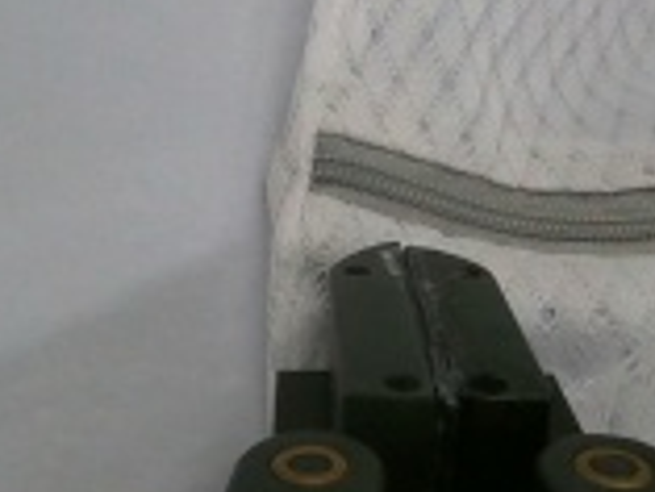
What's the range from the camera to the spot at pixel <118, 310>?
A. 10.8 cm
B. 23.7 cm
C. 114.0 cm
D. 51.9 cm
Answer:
A
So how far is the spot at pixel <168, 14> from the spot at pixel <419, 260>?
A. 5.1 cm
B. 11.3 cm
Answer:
A
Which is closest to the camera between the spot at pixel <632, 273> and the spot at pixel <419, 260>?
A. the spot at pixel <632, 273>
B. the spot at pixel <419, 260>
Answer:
B
